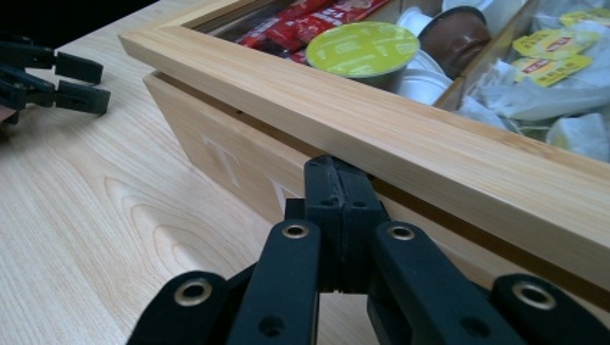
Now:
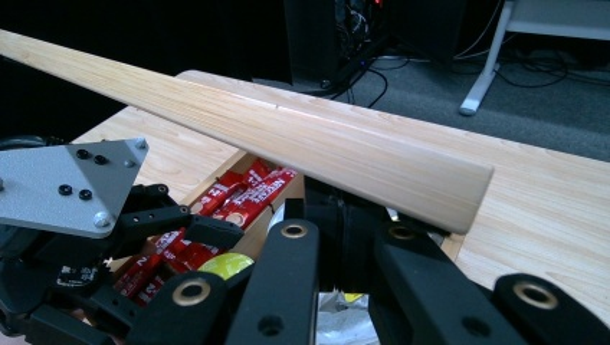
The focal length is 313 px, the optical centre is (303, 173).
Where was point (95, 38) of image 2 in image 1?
out of view
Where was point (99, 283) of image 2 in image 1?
moved
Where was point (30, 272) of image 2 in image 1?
out of view
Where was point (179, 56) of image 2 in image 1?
out of view
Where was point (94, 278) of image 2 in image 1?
moved
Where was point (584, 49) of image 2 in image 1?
out of view
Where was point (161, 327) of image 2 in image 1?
on the gripper
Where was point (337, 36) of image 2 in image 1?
out of view
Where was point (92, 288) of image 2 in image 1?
moved
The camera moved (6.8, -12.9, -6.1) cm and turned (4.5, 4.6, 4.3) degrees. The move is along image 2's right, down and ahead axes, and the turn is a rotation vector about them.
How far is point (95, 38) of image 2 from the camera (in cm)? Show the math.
Match in image 1: out of view, so can't triangulate
Depth ≈ 100.7 cm
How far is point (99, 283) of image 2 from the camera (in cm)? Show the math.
Match in image 1: it moved, so can't triangulate
Depth ≈ 16.0 cm
